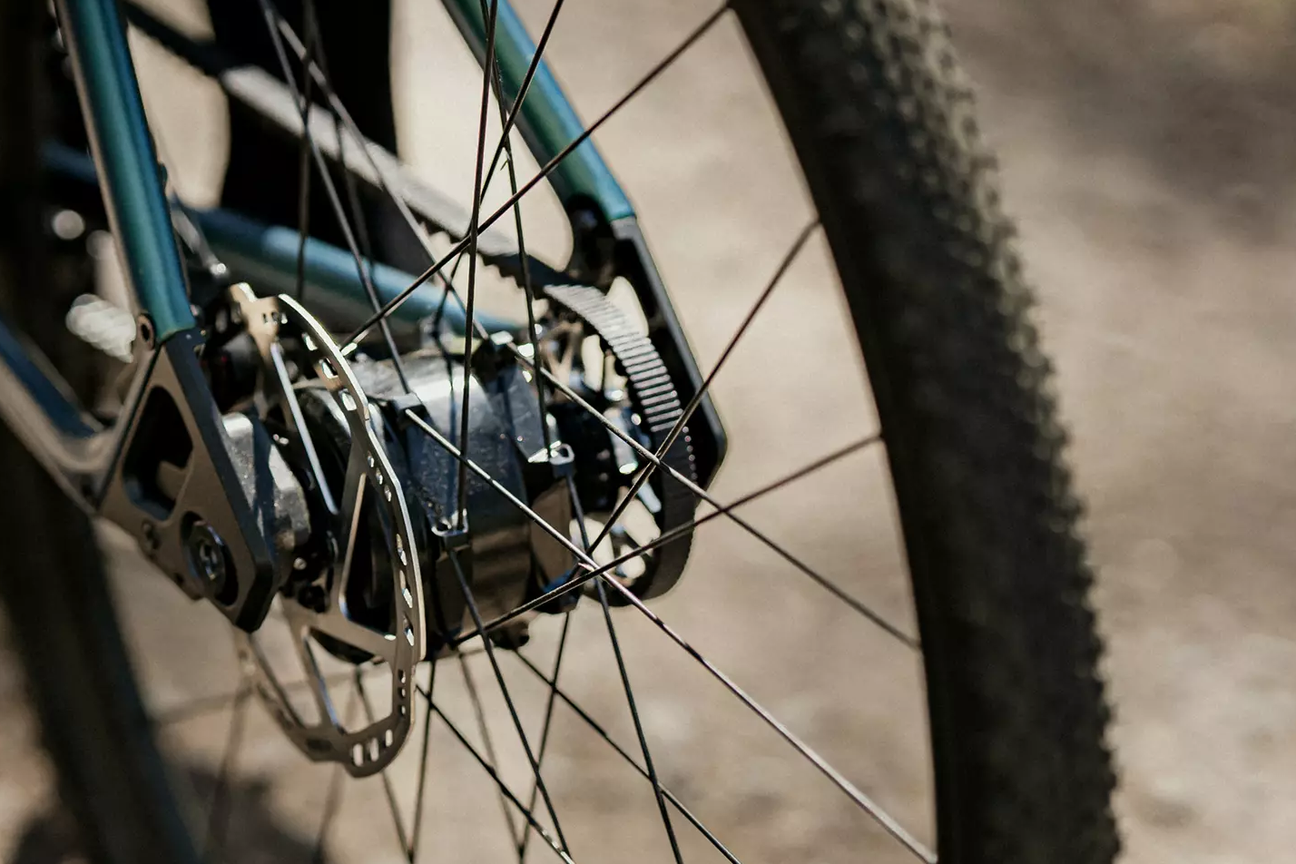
**Distance of the disc brake rotor at (338, 566) from the lens (cm)?**
104.0 cm

